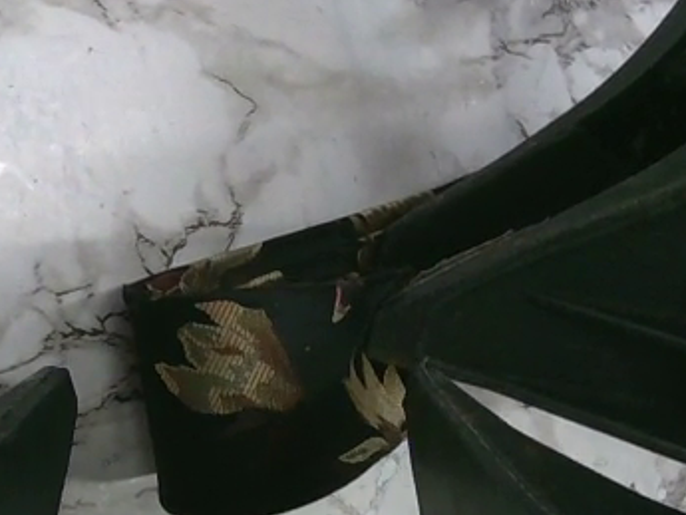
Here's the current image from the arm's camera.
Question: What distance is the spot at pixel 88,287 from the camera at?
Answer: Its depth is about 16.2cm.

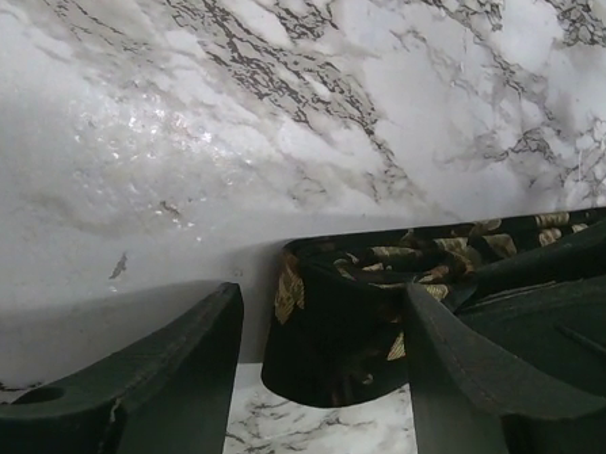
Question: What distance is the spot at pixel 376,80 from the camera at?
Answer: Its depth is about 18.3cm.

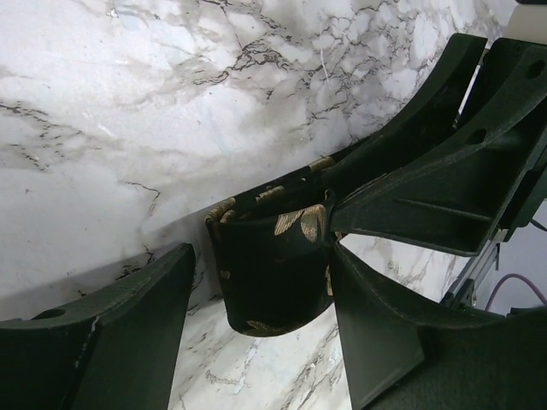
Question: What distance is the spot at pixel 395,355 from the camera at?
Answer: Its depth is about 6.9cm.

